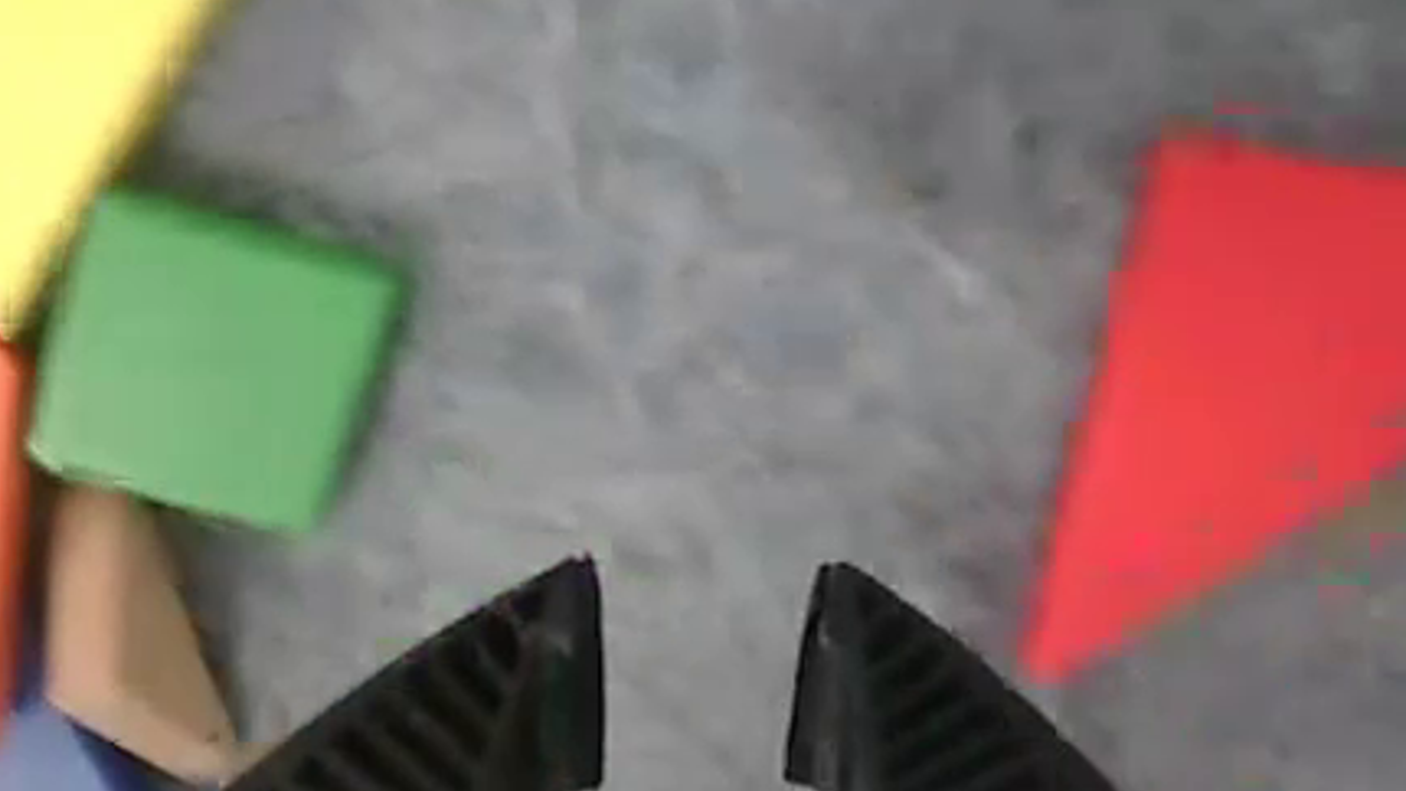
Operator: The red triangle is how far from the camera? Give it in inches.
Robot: About 6.9 inches
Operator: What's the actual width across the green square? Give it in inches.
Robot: About 1.5 inches
